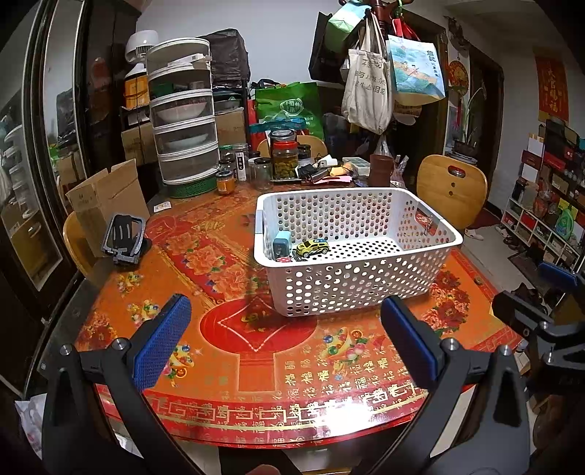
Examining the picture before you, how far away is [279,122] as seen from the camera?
1175mm

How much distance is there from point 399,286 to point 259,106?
1278mm

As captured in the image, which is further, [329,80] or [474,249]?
[474,249]

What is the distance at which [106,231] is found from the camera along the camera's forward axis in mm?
405

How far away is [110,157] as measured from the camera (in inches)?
37.19

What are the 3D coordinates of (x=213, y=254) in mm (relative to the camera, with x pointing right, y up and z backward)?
(-160, -55, -476)

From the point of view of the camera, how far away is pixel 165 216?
0.64 meters

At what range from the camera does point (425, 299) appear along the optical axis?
0.33 m

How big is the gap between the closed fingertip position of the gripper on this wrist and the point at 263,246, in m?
0.15

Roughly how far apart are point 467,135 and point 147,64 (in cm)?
268.3

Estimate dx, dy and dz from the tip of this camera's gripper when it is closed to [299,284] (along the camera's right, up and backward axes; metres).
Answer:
(0.017, -0.032, -0.140)

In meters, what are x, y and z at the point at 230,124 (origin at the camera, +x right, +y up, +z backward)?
(-0.294, 0.555, -1.070)

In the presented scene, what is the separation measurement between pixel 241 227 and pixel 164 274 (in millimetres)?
230

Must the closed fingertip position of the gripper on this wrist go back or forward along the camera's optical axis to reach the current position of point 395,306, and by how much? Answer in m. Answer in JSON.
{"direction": "back", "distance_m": 0.035}

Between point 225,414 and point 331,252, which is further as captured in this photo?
point 331,252

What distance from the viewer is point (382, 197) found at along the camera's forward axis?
17.25 inches

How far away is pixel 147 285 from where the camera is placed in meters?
0.39

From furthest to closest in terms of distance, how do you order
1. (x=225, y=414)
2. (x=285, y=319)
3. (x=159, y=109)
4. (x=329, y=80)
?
(x=329, y=80) → (x=159, y=109) → (x=285, y=319) → (x=225, y=414)

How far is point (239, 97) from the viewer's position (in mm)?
1047

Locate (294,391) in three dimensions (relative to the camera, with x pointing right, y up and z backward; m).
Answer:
(0.010, -0.202, -0.227)

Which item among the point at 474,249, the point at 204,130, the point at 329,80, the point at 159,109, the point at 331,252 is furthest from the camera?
the point at 474,249

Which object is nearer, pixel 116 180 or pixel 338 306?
pixel 338 306

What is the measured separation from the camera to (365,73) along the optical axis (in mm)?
790

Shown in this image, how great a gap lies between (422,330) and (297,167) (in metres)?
0.78

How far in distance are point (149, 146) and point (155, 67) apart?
1.981 feet

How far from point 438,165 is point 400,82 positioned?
482mm

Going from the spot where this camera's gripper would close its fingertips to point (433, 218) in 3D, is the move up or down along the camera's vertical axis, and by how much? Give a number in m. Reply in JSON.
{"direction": "up", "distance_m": 0.055}
